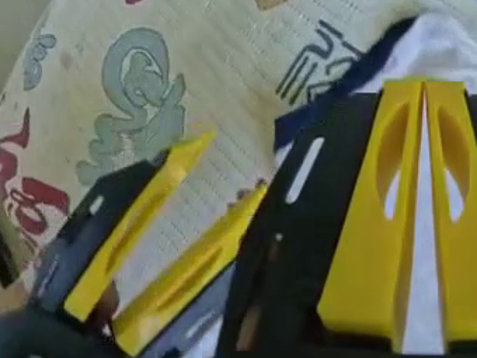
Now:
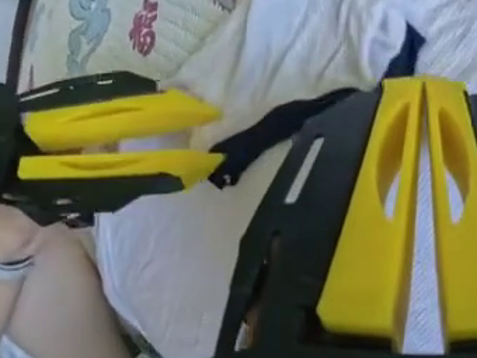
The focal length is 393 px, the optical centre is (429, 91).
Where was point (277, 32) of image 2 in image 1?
hidden
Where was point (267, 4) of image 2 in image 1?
hidden
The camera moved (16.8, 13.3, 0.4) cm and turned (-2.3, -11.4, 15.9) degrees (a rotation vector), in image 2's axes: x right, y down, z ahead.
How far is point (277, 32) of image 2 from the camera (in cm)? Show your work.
Match in image 1: hidden, so can't triangulate
Depth ~ 19.0 cm
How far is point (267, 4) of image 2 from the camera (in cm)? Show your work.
Match in image 1: hidden, so can't triangulate
Depth ~ 19.3 cm
